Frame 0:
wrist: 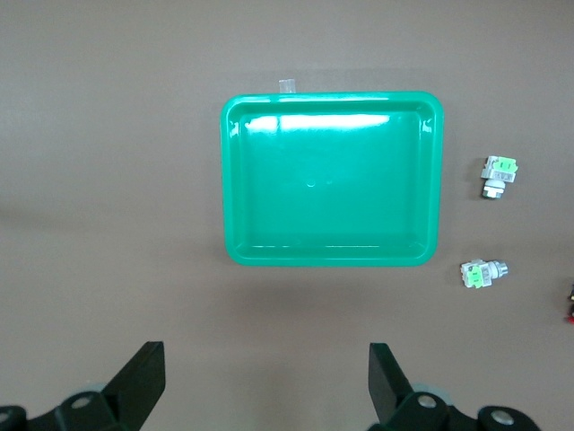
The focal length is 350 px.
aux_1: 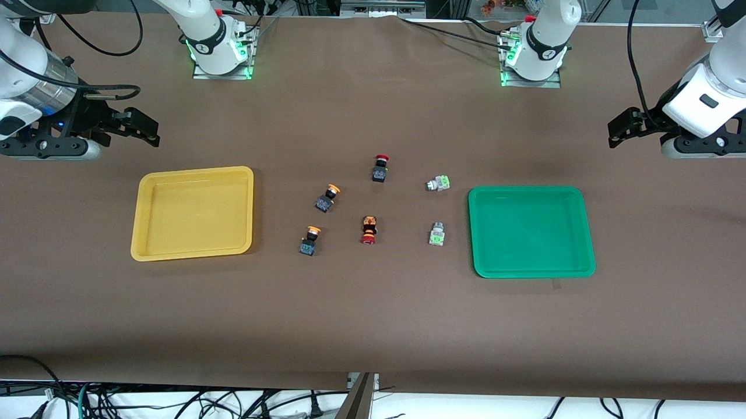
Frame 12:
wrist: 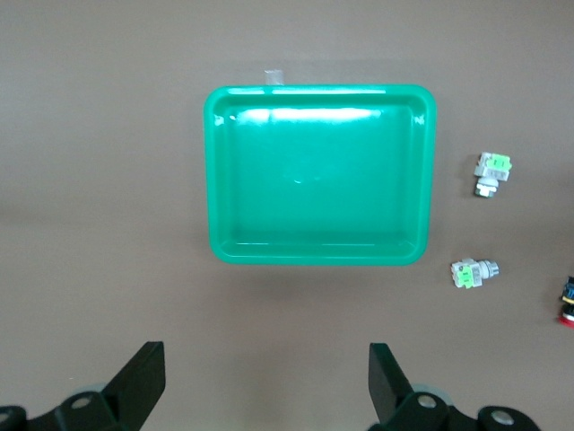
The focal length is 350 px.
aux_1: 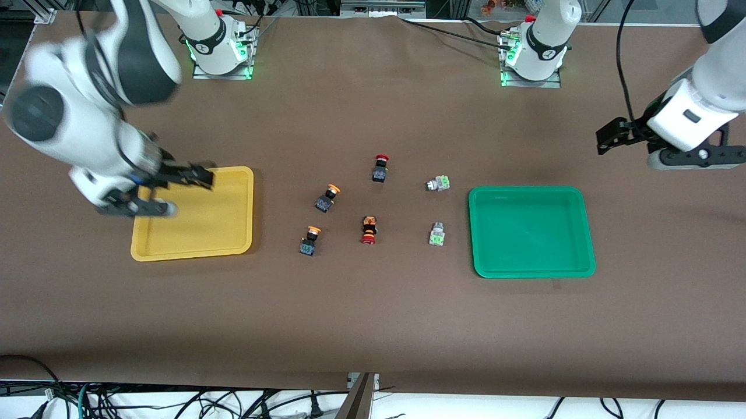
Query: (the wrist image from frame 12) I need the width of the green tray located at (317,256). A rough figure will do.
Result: ~33 centimetres
